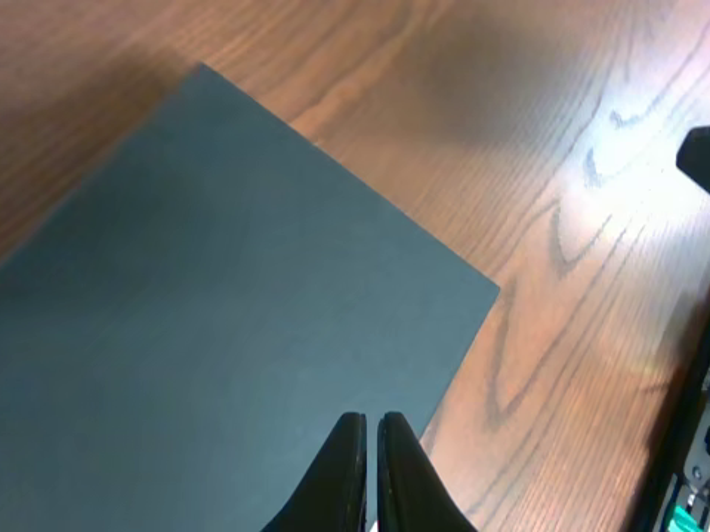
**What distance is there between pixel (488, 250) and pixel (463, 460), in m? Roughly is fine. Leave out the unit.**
0.16

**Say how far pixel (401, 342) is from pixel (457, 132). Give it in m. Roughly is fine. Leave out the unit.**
0.22

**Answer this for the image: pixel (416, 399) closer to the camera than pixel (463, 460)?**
yes

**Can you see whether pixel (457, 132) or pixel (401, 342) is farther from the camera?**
pixel (457, 132)

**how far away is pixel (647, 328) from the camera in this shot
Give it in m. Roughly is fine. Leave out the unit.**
0.43

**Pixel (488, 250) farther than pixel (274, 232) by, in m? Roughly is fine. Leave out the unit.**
0.16

